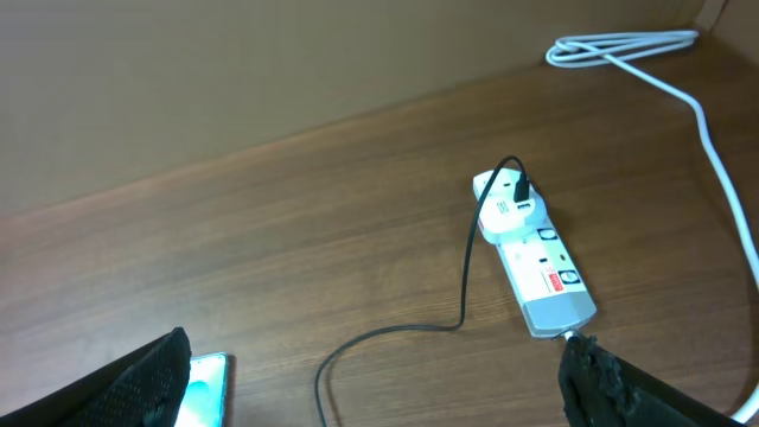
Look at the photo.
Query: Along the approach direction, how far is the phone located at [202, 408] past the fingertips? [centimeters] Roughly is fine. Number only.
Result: 21
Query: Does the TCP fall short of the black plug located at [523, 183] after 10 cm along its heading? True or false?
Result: true
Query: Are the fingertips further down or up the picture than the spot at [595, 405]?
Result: up
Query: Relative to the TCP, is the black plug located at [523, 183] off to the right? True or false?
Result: true
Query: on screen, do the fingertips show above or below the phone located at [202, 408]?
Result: above
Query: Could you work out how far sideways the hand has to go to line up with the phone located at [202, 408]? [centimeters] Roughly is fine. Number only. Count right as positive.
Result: -18
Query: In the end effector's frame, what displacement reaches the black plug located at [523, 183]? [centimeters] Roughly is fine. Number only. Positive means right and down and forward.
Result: (15, 7, 30)
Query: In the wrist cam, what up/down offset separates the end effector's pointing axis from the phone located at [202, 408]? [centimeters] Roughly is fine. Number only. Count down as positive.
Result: 28
